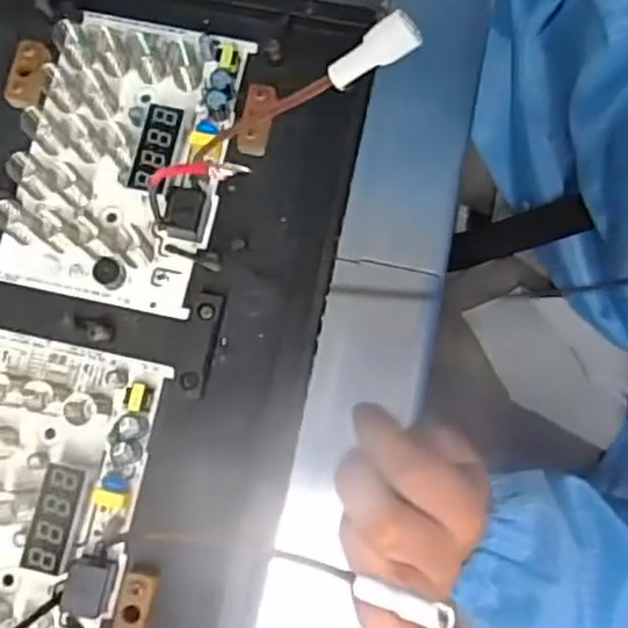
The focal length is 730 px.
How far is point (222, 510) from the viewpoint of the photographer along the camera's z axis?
0.314 meters

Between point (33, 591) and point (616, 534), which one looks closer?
point (33, 591)

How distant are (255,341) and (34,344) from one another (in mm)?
97

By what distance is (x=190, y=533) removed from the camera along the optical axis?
0.311 meters

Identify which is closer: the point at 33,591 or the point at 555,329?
the point at 33,591

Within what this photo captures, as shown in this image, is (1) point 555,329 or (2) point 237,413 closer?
(2) point 237,413

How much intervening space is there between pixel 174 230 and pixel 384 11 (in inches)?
5.96

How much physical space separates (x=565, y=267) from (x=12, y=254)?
1.132 ft

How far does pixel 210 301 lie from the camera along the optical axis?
323mm

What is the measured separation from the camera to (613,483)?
0.508 metres

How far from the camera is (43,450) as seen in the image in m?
0.311

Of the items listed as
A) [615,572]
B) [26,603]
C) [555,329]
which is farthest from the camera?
[555,329]

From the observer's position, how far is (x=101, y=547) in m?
0.305

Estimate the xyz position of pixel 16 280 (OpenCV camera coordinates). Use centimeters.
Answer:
(-13.3, -1.5, 32.7)

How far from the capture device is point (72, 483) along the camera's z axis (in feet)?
0.962

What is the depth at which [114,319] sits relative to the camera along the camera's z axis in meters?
0.323

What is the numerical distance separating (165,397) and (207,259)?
0.063 metres

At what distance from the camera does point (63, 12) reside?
13.44 inches

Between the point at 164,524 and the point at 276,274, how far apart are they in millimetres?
116

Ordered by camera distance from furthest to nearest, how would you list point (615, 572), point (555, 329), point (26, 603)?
point (555, 329) → point (615, 572) → point (26, 603)

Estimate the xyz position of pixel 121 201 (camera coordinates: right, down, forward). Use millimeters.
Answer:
(-88, -51, 330)

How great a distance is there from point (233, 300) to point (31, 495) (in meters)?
0.118

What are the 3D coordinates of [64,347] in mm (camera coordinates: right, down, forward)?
(-109, 15, 320)
